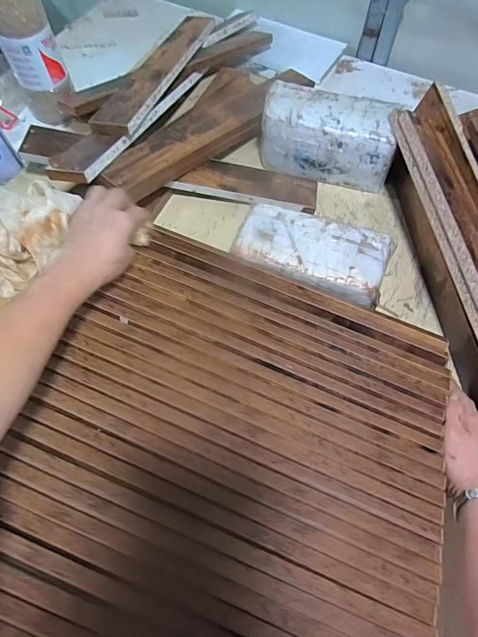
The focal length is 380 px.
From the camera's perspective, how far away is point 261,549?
344 millimetres

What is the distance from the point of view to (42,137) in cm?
61.1

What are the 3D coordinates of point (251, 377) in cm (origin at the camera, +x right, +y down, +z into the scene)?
(1.5, 6.7, 42.9)

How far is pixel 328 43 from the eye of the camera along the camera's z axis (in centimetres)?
87.6

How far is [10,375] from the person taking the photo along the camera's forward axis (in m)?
0.31

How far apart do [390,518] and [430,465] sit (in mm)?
71

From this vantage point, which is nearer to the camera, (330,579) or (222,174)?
(330,579)

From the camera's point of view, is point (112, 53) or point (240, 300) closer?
point (240, 300)

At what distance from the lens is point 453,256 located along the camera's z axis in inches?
18.40

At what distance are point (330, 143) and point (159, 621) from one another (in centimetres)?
63.6

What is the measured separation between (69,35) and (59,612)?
1090 mm

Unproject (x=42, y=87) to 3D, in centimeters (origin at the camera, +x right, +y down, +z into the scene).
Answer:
(-34.4, -40.5, 69.5)

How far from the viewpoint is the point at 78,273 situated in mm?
393

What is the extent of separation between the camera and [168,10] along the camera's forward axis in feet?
3.21

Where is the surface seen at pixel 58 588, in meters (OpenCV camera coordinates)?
(-0.160, 0.241, 0.332)

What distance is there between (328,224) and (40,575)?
0.51 m

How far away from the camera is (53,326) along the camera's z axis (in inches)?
14.18

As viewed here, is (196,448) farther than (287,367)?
No

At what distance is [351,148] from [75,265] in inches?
17.61

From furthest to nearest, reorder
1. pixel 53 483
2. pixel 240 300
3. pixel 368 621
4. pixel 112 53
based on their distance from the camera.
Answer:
pixel 112 53
pixel 240 300
pixel 53 483
pixel 368 621

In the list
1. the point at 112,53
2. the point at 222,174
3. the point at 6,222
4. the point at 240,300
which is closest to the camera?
the point at 240,300

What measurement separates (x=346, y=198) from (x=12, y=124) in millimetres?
640

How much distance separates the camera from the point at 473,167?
518mm
